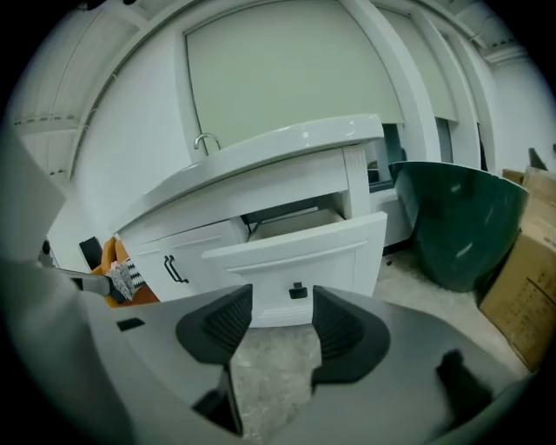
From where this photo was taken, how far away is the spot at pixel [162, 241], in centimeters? ~35.7 centimeters
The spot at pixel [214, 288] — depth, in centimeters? ~41.4 centimeters
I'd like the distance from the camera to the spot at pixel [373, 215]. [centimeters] ~16.0 centimeters
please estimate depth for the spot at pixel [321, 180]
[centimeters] ~26.4 centimeters
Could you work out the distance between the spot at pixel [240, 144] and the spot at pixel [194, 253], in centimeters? ~34.1 centimeters
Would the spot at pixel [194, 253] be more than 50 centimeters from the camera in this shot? no
